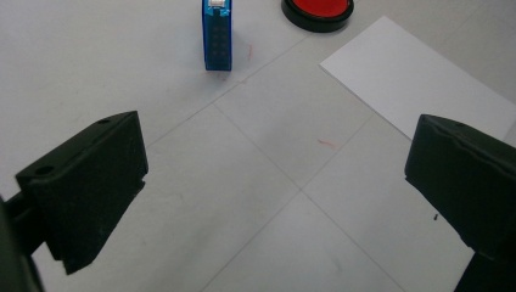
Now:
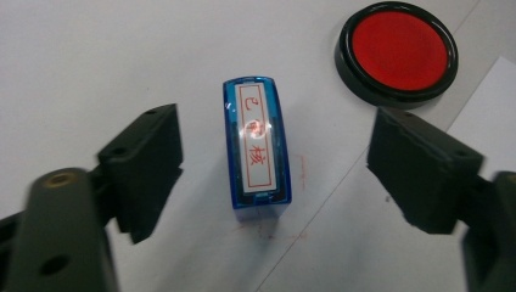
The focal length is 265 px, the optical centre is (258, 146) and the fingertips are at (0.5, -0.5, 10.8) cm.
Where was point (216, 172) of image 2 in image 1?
[195, 48]
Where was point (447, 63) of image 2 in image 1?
[347, 2]
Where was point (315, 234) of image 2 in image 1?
[252, 82]
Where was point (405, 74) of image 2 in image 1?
[322, 7]
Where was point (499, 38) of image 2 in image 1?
[385, 6]
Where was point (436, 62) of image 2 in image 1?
[341, 3]
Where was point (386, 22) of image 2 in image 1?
out of view
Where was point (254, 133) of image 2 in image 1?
out of view
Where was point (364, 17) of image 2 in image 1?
out of view
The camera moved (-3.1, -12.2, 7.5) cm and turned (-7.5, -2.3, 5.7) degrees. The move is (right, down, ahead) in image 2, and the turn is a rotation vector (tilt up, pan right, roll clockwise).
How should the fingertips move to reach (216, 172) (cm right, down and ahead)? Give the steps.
Match in image 1: (195, 48)
Lens distortion: small
Without the rotation = (195, 48) rotated by (7.5, 2.3, -5.7) degrees = (191, 14)
Disparity in y = 14 - 172 = -158 px
Pixels from centre = 14 - 146 = -132 px
Depth = (focal length * move down - pixels from centre * move ahead) / disparity = (265 * (-12.2) - (-132) * 7.5) / (-158) = (-3233 - (-990)) / (-158) = -2243 / (-158) = 14.2 cm
Right of the camera = (x - centre x) * depth / focal length = (216 - 258) * 14.2 / 265 = -2.3 cm
Down from the camera = (y - centre y) * depth / focal length = (172 - 146) * 14.2 / 265 = 1.4 cm
From the fingertips = (right, down, depth) - fingertips = (-2.3, 1.4, 14.2) - (0.5, -0.5, 10.8) = (-2.8, 1.9, 3.4) cm
Between the fingers? no
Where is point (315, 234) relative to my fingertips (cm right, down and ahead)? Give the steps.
Match in image 1: (252, 82)
Lens distortion: small
Without the rotation = (252, 82) rotated by (7.5, 2.3, -5.7) degrees = (254, 44)
Disparity in y = 44 - 234 = -190 px
Pixels from centre = 44 - 146 = -102 px
Depth = (focal length * move down - pixels from centre * move ahead) / disparity = (265 * (-12.2) - (-102) * 7.5) / (-190) = (-3233 - (-765)) / (-190) = -2468 / (-190) = 13.0 cm
Right of the camera = (x - centre x) * depth / focal length = (315 - 258) * 13.0 / 265 = 2.8 cm
Down from the camera = (y - centre y) * depth / focal length = (234 - 146) * 13.0 / 265 = 4.3 cm
From the fingertips = (right, down, depth) - fingertips = (2.8, 4.3, 13.0) - (0.5, -0.5, 10.8) = (2.3, 4.8, 2.2) cm
Between the fingers? no
